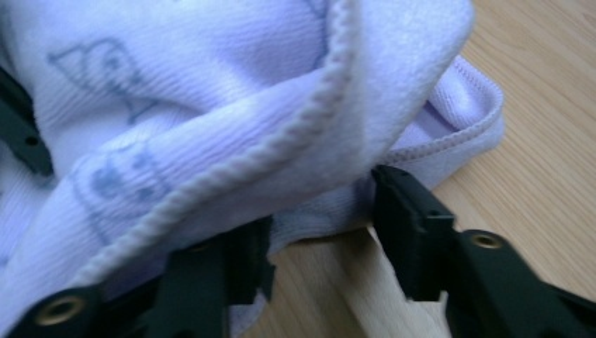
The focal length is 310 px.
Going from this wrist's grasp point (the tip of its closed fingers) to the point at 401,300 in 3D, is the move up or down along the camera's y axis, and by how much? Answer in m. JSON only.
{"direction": "down", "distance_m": 0.036}

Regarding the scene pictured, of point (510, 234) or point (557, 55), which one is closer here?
point (510, 234)

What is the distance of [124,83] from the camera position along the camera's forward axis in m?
0.07

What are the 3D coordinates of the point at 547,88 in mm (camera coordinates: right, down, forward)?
(128, -42, 155)

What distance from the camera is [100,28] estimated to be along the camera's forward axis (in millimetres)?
69

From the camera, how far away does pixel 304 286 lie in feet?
0.34

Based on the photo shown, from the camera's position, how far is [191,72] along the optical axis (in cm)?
6.6

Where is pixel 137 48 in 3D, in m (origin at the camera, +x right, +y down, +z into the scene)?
(-0.036, -0.027, 0.068)

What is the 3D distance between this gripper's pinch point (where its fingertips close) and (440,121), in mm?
53

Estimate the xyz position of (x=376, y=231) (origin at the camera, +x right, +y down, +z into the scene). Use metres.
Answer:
(0.025, 0.019, 0.095)

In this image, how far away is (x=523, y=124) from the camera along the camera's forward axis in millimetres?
142

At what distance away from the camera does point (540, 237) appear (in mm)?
116

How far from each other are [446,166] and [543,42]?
0.13 meters

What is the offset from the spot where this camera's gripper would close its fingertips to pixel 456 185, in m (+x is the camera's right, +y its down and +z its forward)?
(0.056, -0.002, 0.011)

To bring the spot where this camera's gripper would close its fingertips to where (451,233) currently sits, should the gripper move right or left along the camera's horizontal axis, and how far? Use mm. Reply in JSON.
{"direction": "right", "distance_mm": 26}

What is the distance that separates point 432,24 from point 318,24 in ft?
0.09

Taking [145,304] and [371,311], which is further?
[371,311]

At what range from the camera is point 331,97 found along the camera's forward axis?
0.06 meters

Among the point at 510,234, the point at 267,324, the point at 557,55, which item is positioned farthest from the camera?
the point at 557,55

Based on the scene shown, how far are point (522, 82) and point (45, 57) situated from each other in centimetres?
19.6

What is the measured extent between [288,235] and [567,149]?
0.14 meters

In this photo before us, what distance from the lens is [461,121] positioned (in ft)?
0.36

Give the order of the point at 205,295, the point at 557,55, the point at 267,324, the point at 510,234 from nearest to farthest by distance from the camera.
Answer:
1. the point at 205,295
2. the point at 267,324
3. the point at 510,234
4. the point at 557,55

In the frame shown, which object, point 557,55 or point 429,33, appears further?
point 557,55

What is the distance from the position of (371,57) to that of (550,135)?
12.6cm

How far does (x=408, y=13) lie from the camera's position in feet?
0.23

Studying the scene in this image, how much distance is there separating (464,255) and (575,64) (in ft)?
0.57
